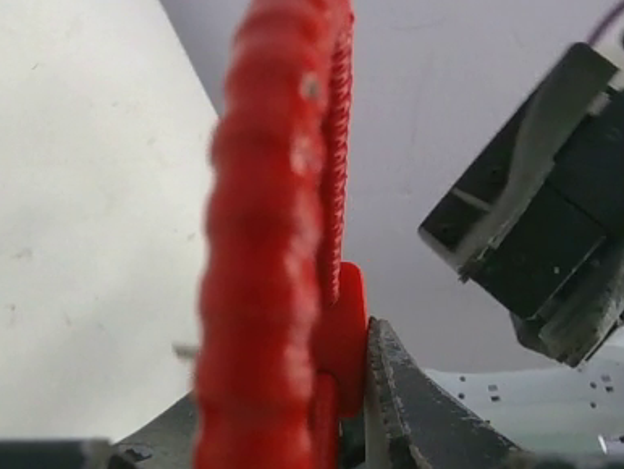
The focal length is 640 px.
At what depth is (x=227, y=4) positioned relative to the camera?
75.2cm

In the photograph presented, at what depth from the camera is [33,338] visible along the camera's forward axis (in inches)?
14.76

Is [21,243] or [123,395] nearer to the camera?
[21,243]

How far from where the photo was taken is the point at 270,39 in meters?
0.069

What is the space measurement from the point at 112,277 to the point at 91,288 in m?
0.027

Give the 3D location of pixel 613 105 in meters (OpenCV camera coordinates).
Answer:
(0.117, -0.050, 0.243)

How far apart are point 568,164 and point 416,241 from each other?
1.887 ft

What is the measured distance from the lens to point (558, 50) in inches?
27.77

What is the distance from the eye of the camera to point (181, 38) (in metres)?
0.757

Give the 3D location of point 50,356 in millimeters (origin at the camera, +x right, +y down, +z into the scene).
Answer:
(-157, 74, 383)

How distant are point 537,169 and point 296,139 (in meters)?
0.189

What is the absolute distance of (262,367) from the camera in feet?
0.203

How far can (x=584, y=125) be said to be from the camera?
24.4 centimetres

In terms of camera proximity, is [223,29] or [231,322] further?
[223,29]

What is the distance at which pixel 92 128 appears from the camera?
51.3cm

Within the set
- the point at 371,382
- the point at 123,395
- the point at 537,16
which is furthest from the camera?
the point at 537,16

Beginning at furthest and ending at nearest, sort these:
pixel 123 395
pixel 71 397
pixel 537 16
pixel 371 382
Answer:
pixel 537 16, pixel 123 395, pixel 71 397, pixel 371 382

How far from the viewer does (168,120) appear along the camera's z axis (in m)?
0.639

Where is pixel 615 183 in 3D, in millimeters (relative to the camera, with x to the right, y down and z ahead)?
(115, -19, 238)

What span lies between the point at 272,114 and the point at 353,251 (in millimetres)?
775

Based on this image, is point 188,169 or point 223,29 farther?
point 223,29

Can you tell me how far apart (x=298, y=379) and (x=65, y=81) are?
0.495 metres
